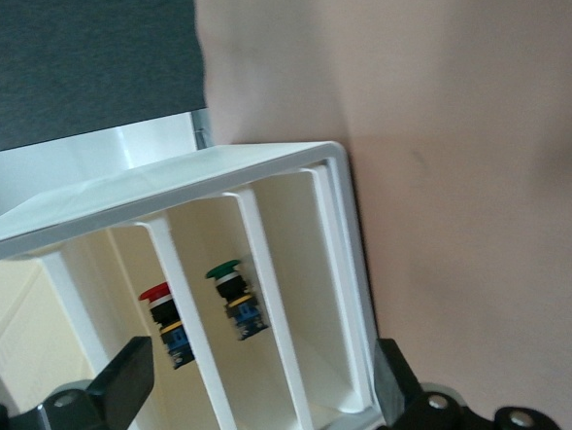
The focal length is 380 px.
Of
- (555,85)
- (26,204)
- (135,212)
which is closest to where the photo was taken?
(555,85)

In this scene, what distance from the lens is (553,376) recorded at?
0.194 metres

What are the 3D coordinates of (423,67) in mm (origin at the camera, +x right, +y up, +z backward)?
(78, 84, -213)

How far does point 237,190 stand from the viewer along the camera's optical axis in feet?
0.907

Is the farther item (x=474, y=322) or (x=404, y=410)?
(x=474, y=322)

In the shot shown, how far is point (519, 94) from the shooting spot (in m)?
0.168

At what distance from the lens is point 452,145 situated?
0.692ft

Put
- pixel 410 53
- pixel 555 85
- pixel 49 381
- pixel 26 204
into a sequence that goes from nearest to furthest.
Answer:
pixel 555 85, pixel 410 53, pixel 49 381, pixel 26 204

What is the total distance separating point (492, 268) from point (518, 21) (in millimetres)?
125

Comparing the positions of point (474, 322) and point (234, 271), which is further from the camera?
point (234, 271)

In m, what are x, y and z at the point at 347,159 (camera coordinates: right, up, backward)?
(0.051, 0.047, -0.315)

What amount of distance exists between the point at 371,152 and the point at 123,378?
0.222m

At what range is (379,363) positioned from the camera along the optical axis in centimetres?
14.2

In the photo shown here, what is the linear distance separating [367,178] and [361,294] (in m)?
0.108

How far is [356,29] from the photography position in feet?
0.839

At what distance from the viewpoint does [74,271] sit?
0.834 feet

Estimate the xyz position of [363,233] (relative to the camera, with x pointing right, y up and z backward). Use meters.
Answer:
(0.068, -0.016, -0.327)

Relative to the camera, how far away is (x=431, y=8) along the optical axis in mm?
196

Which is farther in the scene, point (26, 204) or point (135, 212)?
point (26, 204)

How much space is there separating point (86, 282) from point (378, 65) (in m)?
0.262

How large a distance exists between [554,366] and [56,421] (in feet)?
0.725

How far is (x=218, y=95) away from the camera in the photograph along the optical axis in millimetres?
605

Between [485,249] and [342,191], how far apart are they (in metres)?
0.125
